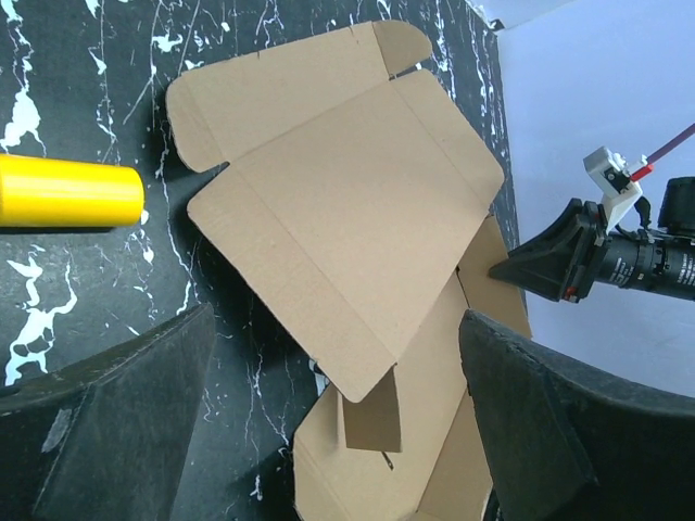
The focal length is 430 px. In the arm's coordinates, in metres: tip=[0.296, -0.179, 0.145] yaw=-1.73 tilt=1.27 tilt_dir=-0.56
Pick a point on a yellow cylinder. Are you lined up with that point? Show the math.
Yellow cylinder: pixel (45, 192)
Spot straight below the gripper: (148, 328)
Gap right in the image ≈ -0.063 m
Gap up in the image ≈ 0.054 m
Image right, in the arm's axes = (cos(yaw), sin(yaw)) = (cos(-1.73), sin(-1.73)) = (-0.159, -0.987)
Image up, in the arm's axes = (-sin(yaw), cos(yaw)) = (0.987, -0.159)
Move = gap right × image right + gap up × image up = -0.063 × (-0.159, -0.987) + 0.054 × (0.987, -0.159) = (0.063, 0.054) m
Goal = tip + move = (0.296, -0.179) + (0.063, 0.054) = (0.359, -0.125) m
Distance to move = √(0.063² + 0.054²) = 0.083 m
Lined up (within 0.02 m)? 0.083 ≥ 0.02, so no
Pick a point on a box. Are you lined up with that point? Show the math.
Box: pixel (345, 206)
Spot straight below the gripper: (148, 328)
Gap right in the image ≈ 0.116 m
Gap up in the image ≈ 0.092 m
Image right, in the arm's axes = (cos(yaw), sin(yaw)) = (cos(-1.73), sin(-1.73)) = (-0.159, -0.987)
Image up, in the arm's axes = (-sin(yaw), cos(yaw)) = (0.987, -0.159)
Move = gap right × image right + gap up × image up = 0.116 × (-0.159, -0.987) + 0.092 × (0.987, -0.159) = (0.072, -0.129) m
Goal = tip + move = (0.296, -0.179) + (0.072, -0.129) = (0.368, -0.308) m
Distance to move = √(0.072² + (-0.129)²) = 0.148 m
Lined up (within 0.02 m)? 0.148 ≥ 0.02, so no
